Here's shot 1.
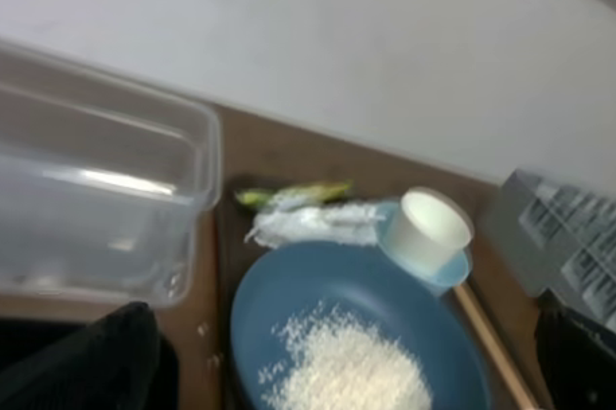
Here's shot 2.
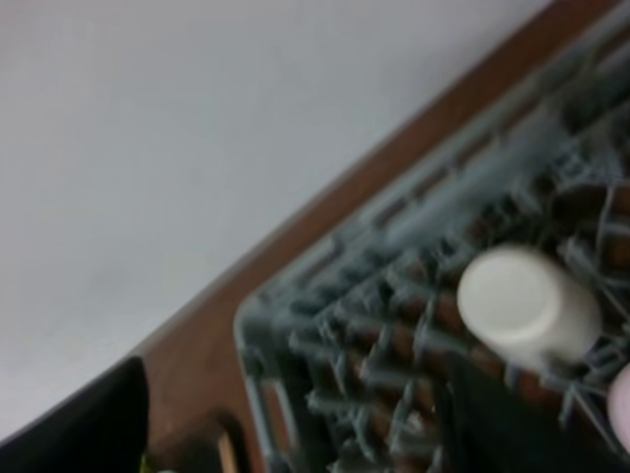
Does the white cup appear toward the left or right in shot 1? Right.
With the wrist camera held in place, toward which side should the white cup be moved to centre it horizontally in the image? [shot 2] Left.
